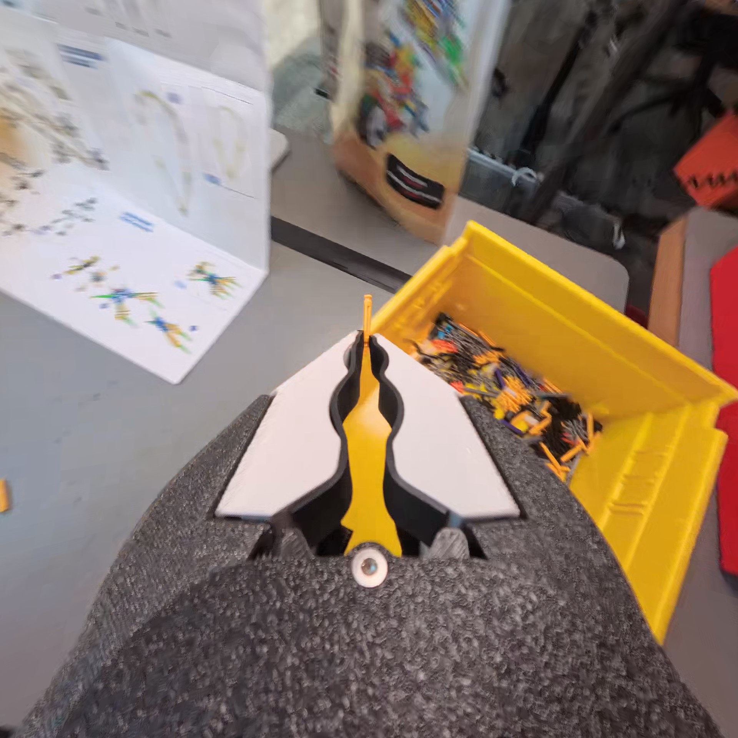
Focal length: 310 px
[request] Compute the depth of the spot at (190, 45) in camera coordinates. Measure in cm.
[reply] Its depth is about 21.9cm.
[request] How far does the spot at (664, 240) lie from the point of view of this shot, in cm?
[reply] The camera is 33.8cm from the spot at (664, 240).
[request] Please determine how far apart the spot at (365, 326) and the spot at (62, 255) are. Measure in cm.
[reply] Roughly 37.4cm.
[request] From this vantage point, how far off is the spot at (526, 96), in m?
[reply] Estimated at 1.685m.
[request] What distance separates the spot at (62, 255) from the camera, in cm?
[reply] 32.1cm, roughly.
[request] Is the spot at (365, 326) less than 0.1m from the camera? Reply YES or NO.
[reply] NO
